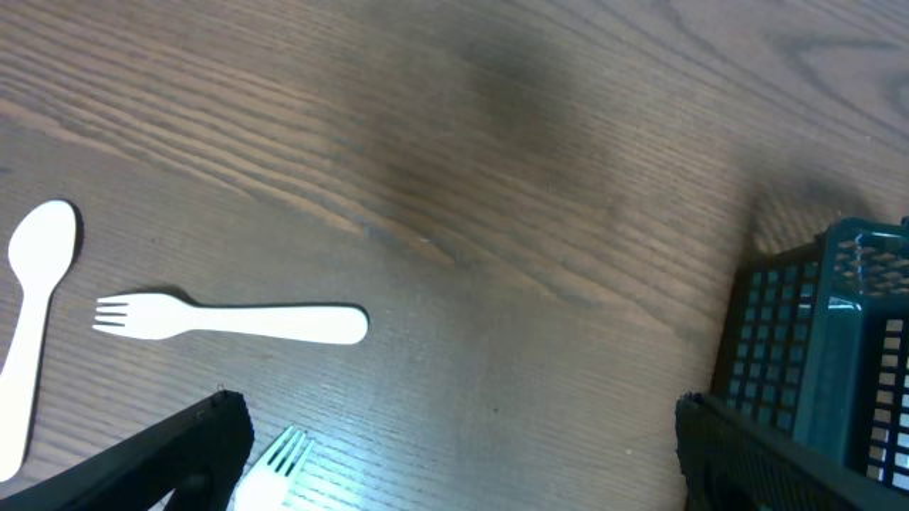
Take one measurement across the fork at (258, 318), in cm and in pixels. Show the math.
Actual span ≈ 16.0 cm
Opposite edges: (97, 315), (367, 321)
Span in pixels = √((367 - 97)² + (321 - 315)²) = 270 px
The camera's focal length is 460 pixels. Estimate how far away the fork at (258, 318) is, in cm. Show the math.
Depth = focal length × actual span / span in pixels = 460 × 16.0 / 270 = 27.3 cm
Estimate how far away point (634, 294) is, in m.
0.32
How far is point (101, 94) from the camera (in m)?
0.29
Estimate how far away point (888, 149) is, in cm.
36.0
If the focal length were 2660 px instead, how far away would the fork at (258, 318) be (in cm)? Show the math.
Depth = focal length × actual span / span in pixels = 2660 × 16.0 / 270 = 157.6 cm
